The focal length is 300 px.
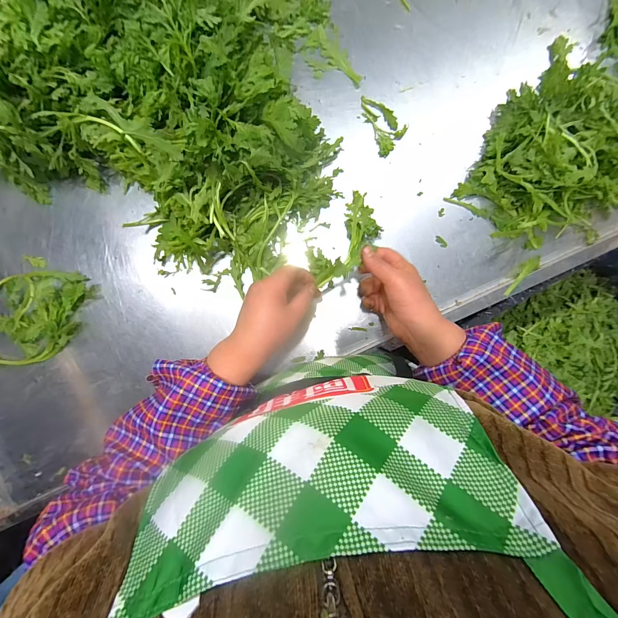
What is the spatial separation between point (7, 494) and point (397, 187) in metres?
0.799

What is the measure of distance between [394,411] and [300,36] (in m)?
0.555

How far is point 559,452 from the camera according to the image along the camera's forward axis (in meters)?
0.197

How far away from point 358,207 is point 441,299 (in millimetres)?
186

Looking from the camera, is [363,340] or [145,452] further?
[363,340]

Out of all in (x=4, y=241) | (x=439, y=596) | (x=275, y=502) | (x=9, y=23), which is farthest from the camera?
(x=4, y=241)

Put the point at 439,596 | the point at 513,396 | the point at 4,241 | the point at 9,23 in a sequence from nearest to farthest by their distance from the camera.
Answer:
the point at 439,596
the point at 513,396
the point at 9,23
the point at 4,241

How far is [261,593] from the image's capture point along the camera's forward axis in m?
0.144

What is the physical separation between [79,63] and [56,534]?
1.670 feet

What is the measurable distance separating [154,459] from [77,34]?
489mm

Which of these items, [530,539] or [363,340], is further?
[363,340]

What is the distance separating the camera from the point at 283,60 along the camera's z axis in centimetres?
38.8

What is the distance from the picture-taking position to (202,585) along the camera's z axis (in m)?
0.149

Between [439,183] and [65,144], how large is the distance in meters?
0.535

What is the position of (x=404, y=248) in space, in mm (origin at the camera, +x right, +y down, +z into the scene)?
(144, -92, 458)

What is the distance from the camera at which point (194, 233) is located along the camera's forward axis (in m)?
0.421

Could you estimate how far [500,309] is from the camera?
1.917 feet

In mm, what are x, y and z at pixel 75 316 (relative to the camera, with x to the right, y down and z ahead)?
(-368, 13, 480)

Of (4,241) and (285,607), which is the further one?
(4,241)

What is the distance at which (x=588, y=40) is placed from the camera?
0.448 m

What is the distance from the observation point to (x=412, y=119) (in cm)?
45.6

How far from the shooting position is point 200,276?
0.475 meters

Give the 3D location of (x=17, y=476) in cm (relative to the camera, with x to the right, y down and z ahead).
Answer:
(-48.9, 28.1, 51.0)
